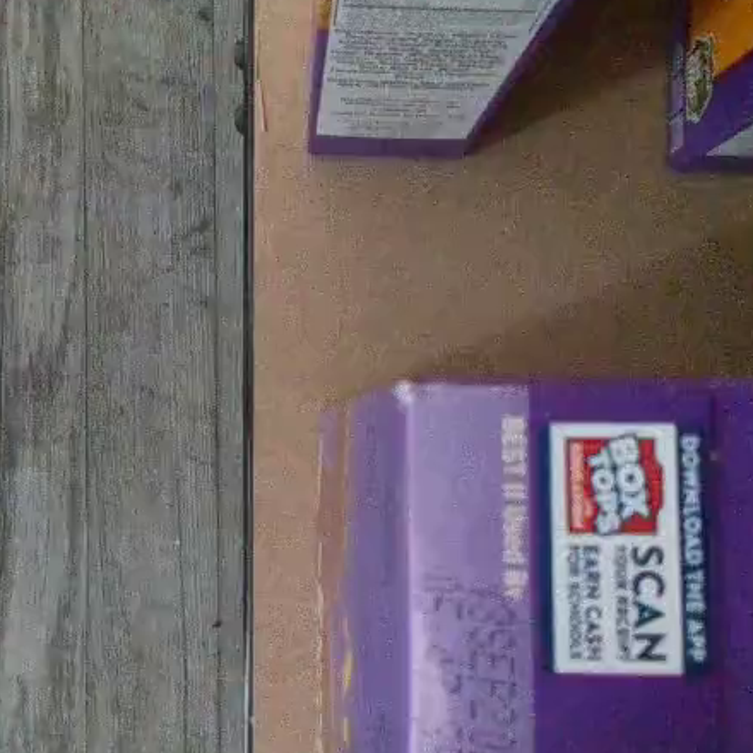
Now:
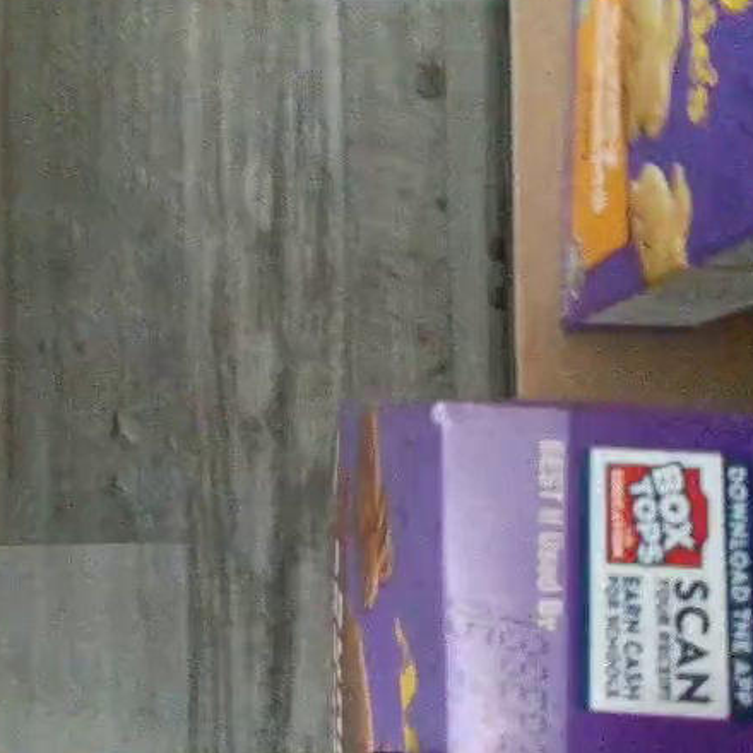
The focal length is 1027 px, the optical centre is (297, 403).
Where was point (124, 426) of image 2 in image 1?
out of view
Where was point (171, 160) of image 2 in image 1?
out of view
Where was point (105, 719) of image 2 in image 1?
out of view
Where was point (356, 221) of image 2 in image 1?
[94, 38]
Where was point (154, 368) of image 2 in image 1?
out of view
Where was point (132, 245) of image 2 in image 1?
out of view
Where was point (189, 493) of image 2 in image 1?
out of view
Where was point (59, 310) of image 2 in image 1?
out of view
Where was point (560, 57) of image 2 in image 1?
out of view
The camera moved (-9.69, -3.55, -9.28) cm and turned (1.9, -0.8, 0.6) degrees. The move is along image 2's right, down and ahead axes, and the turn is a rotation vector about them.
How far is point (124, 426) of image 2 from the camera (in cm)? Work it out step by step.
In image 1: out of view, so can't triangulate
Depth by eye ≈ 46.9 cm
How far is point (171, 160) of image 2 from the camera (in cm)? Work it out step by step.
In image 1: out of view, so can't triangulate
Depth by eye ≈ 47.5 cm
